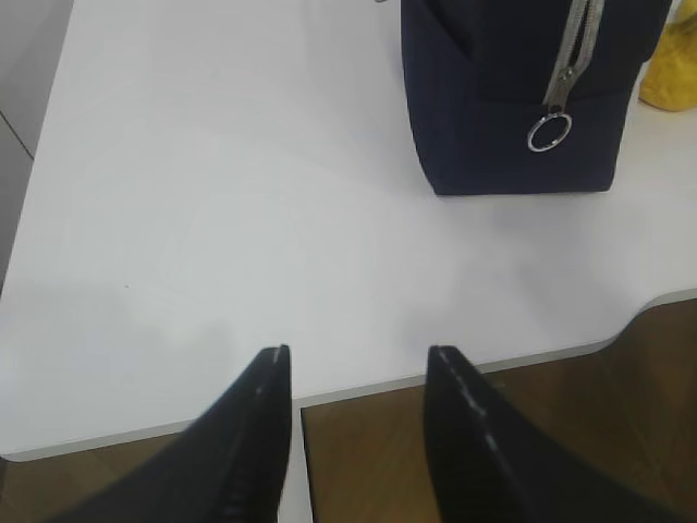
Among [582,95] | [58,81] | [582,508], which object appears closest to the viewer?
[582,508]

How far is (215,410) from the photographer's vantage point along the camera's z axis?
3.49 inches

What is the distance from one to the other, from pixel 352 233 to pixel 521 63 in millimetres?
158

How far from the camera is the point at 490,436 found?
0.081 metres

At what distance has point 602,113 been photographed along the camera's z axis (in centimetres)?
32.9

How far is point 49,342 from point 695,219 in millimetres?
447

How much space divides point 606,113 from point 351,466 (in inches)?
10.37

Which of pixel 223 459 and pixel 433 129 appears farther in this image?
pixel 433 129

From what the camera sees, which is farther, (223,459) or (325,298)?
(325,298)

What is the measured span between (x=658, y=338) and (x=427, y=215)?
0.170m

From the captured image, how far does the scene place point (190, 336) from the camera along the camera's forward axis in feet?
1.149

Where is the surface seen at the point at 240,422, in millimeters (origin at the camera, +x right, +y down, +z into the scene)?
(-17, 28, 84)

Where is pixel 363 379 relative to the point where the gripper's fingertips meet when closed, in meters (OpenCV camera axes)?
(0.007, 0.051, 0.207)

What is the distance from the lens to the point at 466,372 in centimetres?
10.2

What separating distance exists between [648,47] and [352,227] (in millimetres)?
211

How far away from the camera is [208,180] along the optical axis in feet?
1.388

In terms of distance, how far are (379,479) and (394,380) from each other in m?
0.057

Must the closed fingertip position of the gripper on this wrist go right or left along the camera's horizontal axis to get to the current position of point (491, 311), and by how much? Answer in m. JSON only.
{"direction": "right", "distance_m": 0.090}

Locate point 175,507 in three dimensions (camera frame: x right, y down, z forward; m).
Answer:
(-0.020, 0.030, 0.062)

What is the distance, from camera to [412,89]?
0.422m

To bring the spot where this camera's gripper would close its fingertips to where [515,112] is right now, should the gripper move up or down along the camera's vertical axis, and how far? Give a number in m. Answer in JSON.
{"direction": "up", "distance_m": 0.111}

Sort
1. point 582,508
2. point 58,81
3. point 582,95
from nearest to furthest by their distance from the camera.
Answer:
point 582,508 < point 582,95 < point 58,81

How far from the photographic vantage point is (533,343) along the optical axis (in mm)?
334

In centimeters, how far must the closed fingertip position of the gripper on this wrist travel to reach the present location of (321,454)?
22.6

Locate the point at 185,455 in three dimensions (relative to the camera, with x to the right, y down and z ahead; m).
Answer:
(-0.023, 0.030, 0.075)

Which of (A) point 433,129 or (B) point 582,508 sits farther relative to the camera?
(A) point 433,129

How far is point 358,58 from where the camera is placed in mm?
496
